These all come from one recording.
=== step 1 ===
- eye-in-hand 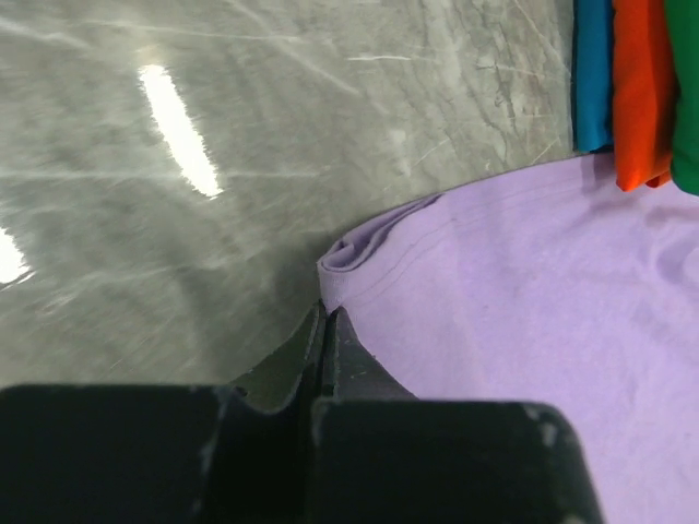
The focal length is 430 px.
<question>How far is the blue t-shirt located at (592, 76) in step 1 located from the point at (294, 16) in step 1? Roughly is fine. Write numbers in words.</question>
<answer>seventeen centimetres</answer>
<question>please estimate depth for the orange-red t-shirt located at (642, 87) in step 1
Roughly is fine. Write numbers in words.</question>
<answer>twenty-one centimetres</answer>
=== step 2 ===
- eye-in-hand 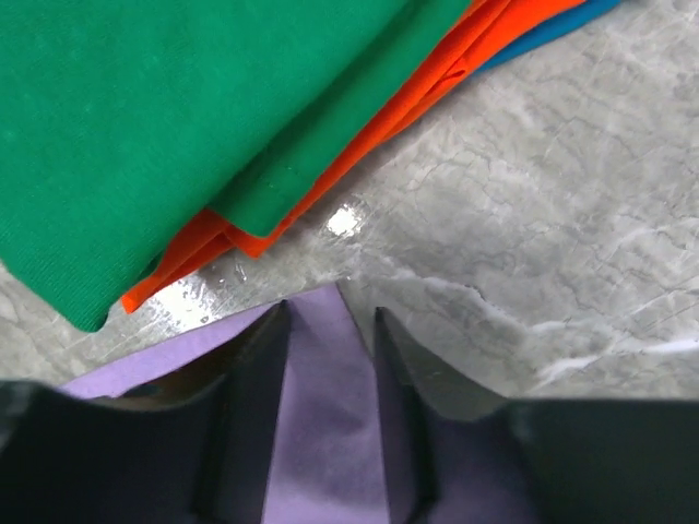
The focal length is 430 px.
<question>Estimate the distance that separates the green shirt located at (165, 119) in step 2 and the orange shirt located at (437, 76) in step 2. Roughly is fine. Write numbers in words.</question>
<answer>eight centimetres</answer>
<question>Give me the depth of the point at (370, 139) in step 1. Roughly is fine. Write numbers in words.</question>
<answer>nineteen centimetres</answer>
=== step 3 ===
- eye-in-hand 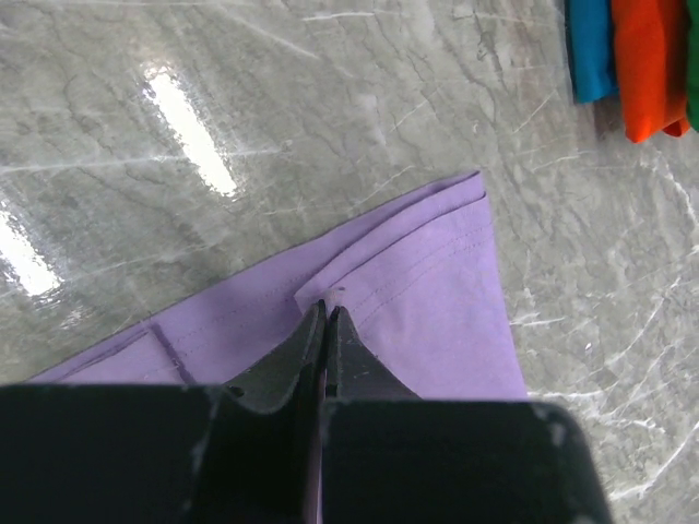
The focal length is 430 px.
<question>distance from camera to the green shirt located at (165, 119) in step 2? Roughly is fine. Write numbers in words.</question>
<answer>eight centimetres</answer>
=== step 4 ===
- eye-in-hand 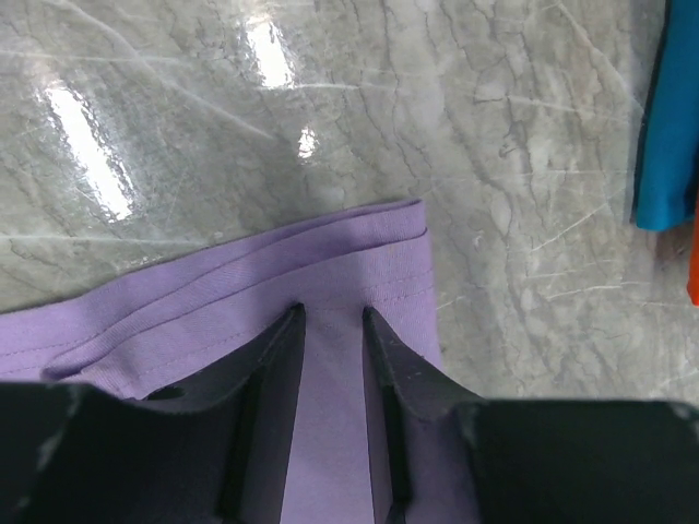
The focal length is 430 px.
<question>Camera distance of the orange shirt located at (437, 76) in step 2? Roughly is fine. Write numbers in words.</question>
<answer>twelve centimetres</answer>
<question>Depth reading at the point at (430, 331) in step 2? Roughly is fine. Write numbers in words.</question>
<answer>fifteen centimetres</answer>
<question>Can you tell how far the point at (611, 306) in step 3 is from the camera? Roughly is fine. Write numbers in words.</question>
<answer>twenty-seven centimetres</answer>
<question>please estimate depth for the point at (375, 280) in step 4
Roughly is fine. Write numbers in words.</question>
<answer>fifteen centimetres</answer>
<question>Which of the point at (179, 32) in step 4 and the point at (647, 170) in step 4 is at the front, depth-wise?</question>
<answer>the point at (179, 32) in step 4</answer>
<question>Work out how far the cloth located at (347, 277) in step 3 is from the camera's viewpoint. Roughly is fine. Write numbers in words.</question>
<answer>nineteen centimetres</answer>
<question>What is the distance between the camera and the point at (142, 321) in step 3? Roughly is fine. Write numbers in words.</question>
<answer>sixteen centimetres</answer>
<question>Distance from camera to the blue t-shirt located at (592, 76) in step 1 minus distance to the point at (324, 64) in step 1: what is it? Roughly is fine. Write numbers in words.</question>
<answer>five centimetres</answer>
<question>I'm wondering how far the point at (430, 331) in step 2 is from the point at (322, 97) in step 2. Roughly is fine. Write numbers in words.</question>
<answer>nine centimetres</answer>
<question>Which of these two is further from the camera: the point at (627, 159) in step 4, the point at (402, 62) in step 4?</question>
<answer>the point at (627, 159) in step 4</answer>
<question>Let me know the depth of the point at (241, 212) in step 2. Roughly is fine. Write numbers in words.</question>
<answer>ten centimetres</answer>
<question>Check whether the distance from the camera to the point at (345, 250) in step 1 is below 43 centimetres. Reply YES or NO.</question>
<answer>YES</answer>
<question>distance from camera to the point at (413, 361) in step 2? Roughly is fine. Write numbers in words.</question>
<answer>nine centimetres</answer>
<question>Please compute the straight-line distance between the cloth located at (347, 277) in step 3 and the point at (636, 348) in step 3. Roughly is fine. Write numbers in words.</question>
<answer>twenty-two centimetres</answer>
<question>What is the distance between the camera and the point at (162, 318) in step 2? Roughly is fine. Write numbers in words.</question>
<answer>sixteen centimetres</answer>
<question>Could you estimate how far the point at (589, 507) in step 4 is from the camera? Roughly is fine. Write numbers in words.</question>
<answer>three centimetres</answer>
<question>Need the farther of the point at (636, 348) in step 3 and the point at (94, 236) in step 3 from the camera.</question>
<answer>the point at (636, 348) in step 3</answer>
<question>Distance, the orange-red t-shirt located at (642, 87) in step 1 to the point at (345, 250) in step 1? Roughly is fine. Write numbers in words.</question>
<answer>seventeen centimetres</answer>
